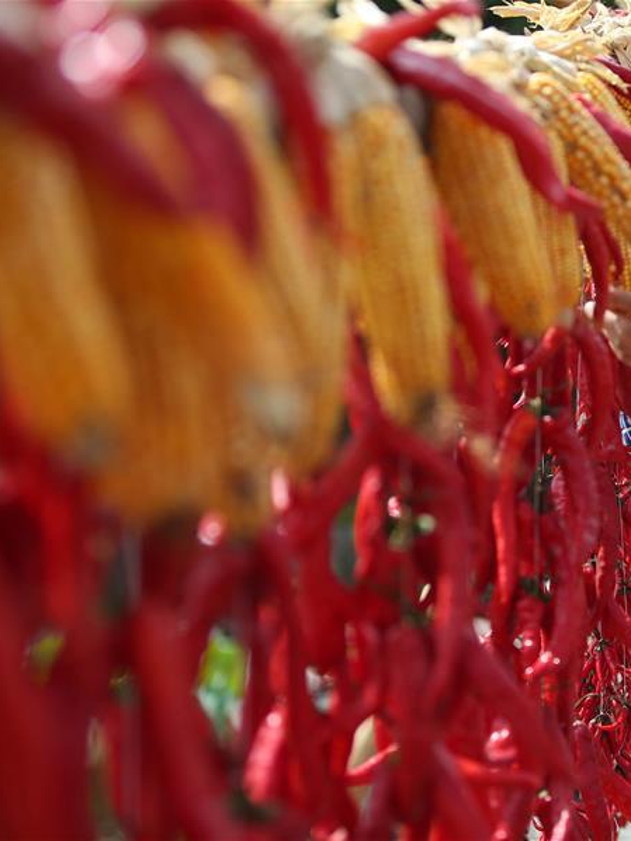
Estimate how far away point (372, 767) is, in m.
1.881
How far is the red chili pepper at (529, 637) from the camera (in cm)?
199.2
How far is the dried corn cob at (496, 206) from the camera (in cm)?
185.7
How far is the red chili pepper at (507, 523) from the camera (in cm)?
195.4
